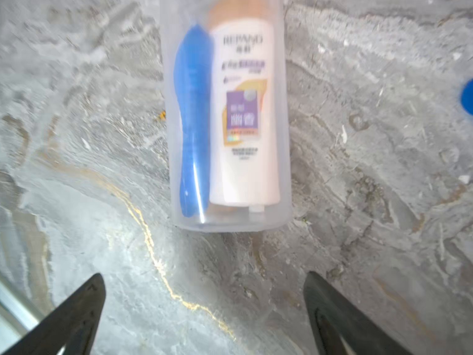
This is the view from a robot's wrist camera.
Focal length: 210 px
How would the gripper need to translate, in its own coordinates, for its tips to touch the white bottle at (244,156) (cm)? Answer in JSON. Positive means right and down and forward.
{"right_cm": 1.9, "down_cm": -4.3, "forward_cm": 4.1}
